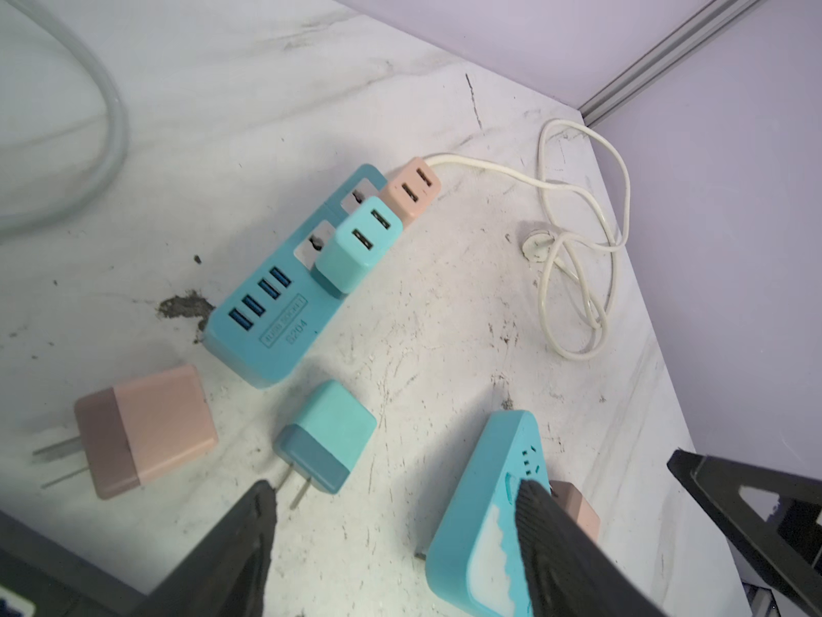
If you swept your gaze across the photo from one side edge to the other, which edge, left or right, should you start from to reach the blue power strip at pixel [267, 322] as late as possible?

right

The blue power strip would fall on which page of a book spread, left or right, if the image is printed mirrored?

right

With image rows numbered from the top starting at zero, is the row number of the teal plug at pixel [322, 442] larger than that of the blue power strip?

yes

